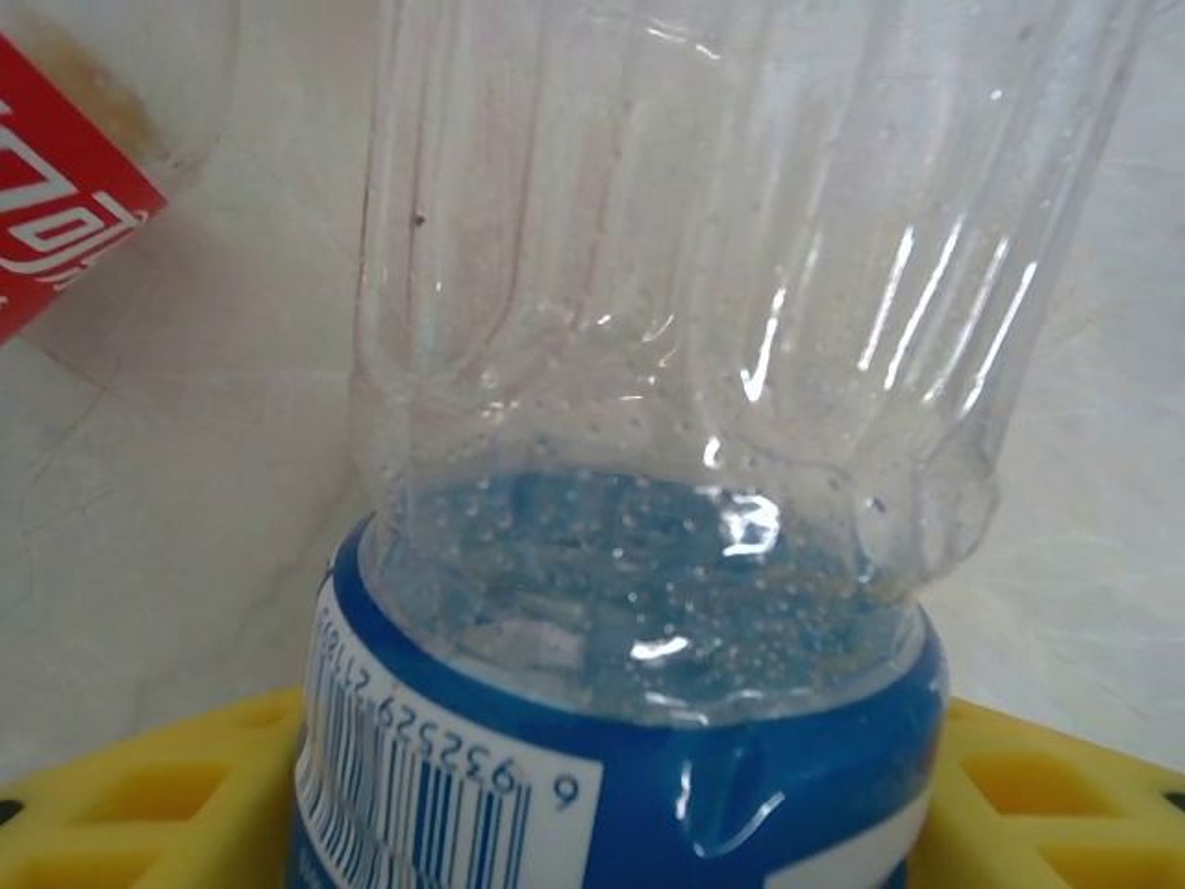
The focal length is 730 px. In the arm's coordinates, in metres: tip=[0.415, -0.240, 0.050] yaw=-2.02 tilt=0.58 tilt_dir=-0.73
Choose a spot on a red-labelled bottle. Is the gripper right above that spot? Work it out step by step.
Red-labelled bottle: pixel (56, 206)
Where the gripper would land: (588, 722)
Offset right in the picture ≈ -0.058 m
Offset up in the picture ≈ 0.059 m
Picture right, in the arm's axes = (cos(yaw), sin(yaw)) = (cos(-2.02), sin(-2.02)) = (-0.434, -0.901)
Picture up, in the arm's axes = (-sin(yaw), cos(yaw)) = (0.901, -0.434)
Move = offset right · picture right + offset up · picture up = -0.058 · (-0.434, -0.901) + 0.059 · (0.901, -0.434) = (0.078, 0.027) m
Goal = tip + move = (0.415, -0.240) + (0.078, 0.027) = (0.493, -0.213) m
Distance to move = √(0.078² + 0.027²) = 0.083 m
Lined up (within 0.02 m)? 0.083 ≥ 0.02, so no
